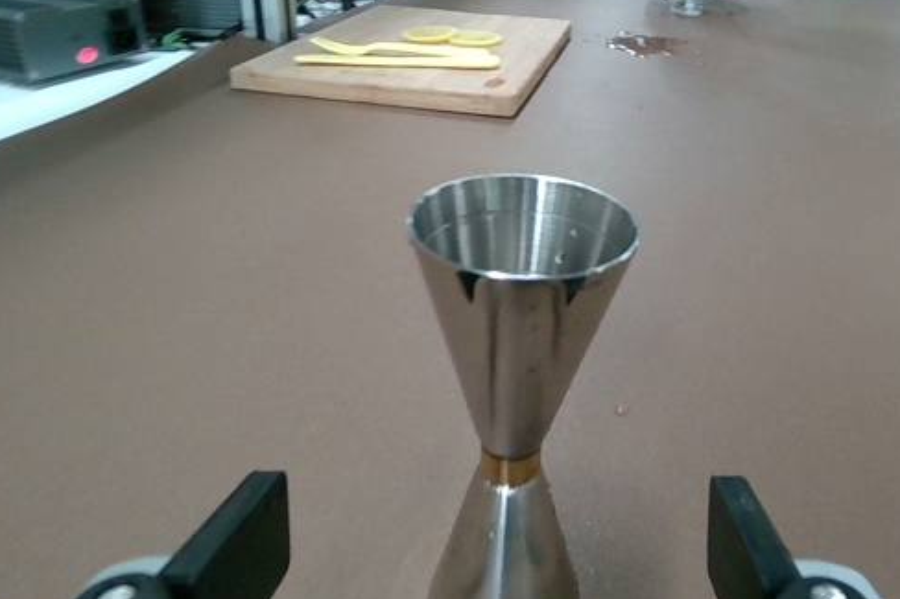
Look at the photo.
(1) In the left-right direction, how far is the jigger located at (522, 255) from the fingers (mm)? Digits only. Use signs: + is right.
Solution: +5
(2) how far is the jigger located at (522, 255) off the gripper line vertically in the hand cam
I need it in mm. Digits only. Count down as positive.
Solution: -54
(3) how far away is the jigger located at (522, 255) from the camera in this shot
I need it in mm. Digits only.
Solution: 162
